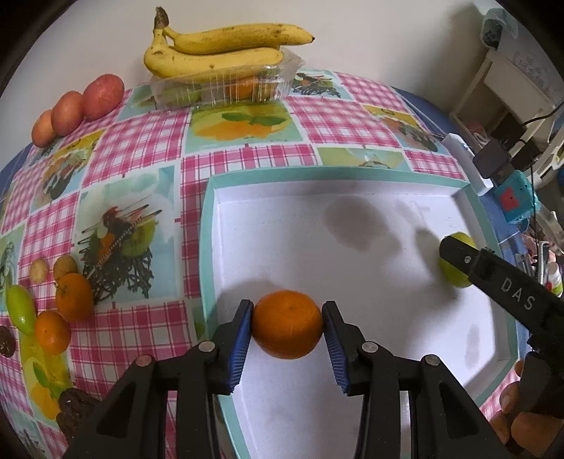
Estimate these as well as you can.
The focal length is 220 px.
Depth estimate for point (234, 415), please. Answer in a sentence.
Point (234, 415) lies at roughly 3.4 inches from the camera.
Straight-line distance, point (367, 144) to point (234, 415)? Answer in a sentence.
Point (234, 415) lies at a distance from point (367, 144) of about 10.4 inches.
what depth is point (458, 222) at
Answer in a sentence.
The z-distance from the camera to point (458, 222) is 7.7 inches.
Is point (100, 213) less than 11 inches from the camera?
Yes.
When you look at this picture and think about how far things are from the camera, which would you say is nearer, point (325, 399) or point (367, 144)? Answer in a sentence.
When point (325, 399) and point (367, 144) are compared by distance to the camera, the closer is point (325, 399).
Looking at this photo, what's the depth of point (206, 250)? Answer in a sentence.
The distance from the camera to point (206, 250) comes out to 4.6 inches.
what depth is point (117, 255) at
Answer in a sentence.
In this image, the depth of point (117, 255) is roughly 5.2 inches.
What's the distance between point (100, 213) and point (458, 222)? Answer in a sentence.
From point (100, 213) to point (458, 222) it is 14.8 inches.
